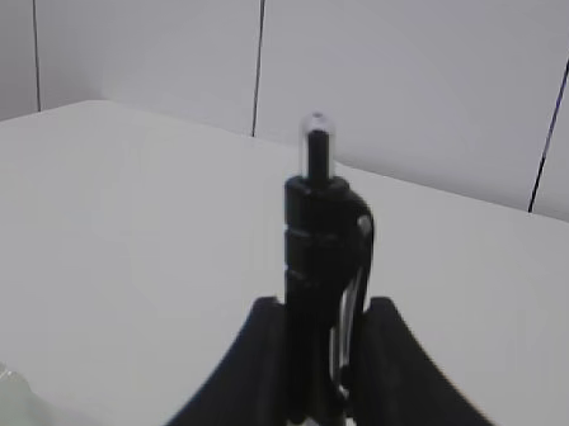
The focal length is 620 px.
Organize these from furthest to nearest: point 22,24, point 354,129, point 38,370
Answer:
point 22,24 > point 354,129 > point 38,370

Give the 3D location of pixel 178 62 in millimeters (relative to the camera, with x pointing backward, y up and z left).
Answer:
(-933, 225, 158)

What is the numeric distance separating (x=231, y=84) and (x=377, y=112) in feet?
0.739

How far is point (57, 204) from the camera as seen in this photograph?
26.00 inches

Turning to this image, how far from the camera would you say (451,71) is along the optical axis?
75.4 cm

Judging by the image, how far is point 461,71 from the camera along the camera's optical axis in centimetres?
74.9

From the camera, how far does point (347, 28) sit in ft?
2.609

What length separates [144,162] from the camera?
791mm

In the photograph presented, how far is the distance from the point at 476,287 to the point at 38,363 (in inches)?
14.55

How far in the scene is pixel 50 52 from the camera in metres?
1.042

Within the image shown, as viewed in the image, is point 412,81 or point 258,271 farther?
point 412,81

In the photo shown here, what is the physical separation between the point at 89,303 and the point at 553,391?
354mm

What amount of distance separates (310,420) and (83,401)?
1.064ft

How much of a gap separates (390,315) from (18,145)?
2.604 feet

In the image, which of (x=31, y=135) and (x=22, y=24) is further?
(x=22, y=24)

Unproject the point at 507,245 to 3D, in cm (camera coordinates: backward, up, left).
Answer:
(-66.1, -3.5, -24.0)

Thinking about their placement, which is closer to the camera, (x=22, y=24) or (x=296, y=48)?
(x=296, y=48)

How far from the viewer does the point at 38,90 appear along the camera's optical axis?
3.560ft

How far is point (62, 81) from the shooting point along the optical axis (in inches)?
41.42

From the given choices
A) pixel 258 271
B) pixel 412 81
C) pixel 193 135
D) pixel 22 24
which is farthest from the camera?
pixel 22 24

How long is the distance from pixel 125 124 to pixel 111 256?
398 millimetres

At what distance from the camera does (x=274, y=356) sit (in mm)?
94

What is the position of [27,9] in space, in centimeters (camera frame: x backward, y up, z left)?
(-102.9, 33.0, 41.3)
